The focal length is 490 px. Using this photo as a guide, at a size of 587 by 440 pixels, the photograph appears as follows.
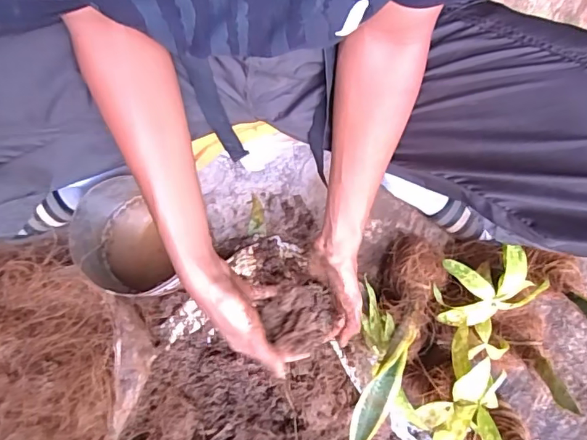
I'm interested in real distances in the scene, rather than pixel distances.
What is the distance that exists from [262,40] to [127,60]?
0.122m

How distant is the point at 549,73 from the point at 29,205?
1.825 ft

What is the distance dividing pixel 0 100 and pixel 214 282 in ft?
0.777

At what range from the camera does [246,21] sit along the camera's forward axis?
1.230 ft

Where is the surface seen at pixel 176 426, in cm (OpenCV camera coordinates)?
(-15.1, 26.9, 66.0)

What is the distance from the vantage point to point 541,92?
0.370 metres

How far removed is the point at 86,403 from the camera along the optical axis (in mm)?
622

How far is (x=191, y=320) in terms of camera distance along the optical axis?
72.6 centimetres

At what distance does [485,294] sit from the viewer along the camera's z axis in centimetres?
58.5

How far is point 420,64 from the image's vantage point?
1.367ft

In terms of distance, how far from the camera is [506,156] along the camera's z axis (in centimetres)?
40.1

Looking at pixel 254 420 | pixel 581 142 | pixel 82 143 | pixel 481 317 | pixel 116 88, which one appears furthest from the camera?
pixel 254 420

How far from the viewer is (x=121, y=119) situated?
1.447 feet

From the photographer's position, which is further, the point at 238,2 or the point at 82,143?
the point at 82,143

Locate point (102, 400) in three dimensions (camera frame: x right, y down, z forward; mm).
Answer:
(-232, 221, 627)

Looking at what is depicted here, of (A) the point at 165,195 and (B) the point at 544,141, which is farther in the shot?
(A) the point at 165,195

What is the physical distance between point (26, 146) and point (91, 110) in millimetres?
63

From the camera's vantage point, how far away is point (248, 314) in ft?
1.585

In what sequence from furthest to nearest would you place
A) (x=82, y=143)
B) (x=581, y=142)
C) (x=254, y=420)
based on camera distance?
(x=254, y=420), (x=82, y=143), (x=581, y=142)

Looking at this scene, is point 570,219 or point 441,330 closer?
point 570,219

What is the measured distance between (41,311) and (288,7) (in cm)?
53.3

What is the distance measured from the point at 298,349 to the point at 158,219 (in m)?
0.215

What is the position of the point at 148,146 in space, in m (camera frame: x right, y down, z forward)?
(-0.130, -0.067, 0.453)
